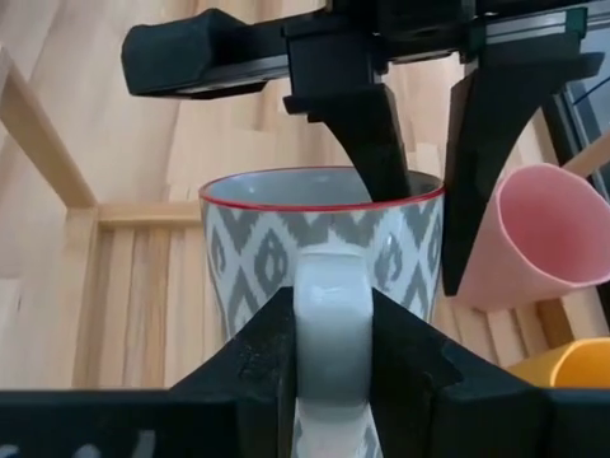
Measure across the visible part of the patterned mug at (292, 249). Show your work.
Physical size ≈ 7.5 cm
Endpoints: (208, 258), (441, 235)
Size in pixels = √((441 − 208)² + (258 − 235)²) = 234 px
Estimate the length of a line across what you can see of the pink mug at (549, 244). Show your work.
Physical size ≈ 9.4 cm
Endpoints: (530, 302), (574, 175)
Size in pixels = √((574 − 530)² + (302 − 175)²) = 134 px
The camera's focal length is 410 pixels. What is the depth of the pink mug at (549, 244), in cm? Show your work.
Depth = focal length × physical size ÷ size in pixels = 410 × 9.4 ÷ 134 = 28.8 cm
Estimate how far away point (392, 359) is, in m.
0.078
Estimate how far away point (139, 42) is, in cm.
12.5
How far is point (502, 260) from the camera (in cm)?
26.5
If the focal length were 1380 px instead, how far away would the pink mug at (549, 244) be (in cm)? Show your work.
Depth = focal length × physical size ÷ size in pixels = 1380 × 9.4 ÷ 134 = 96.8 cm
